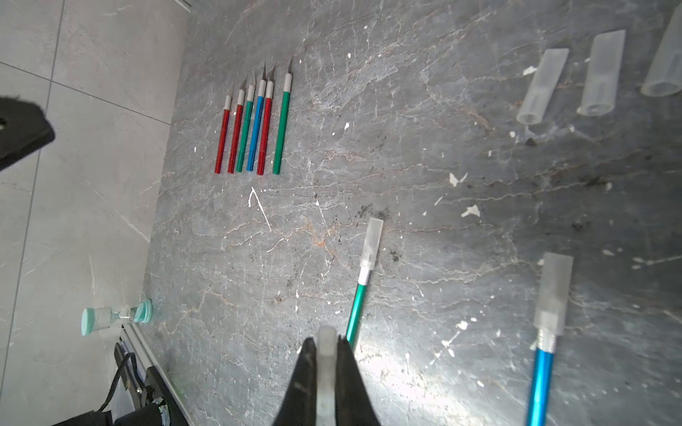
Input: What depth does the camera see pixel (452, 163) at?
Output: 18 cm.
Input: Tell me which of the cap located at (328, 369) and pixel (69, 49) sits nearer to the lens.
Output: The cap located at (328, 369).
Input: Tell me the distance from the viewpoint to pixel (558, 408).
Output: 13 cm.
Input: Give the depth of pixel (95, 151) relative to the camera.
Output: 51 cm.
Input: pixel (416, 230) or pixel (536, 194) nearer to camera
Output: Pixel (536, 194).
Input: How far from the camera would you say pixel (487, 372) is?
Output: 15 cm.
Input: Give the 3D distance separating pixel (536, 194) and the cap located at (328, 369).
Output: 16 cm.
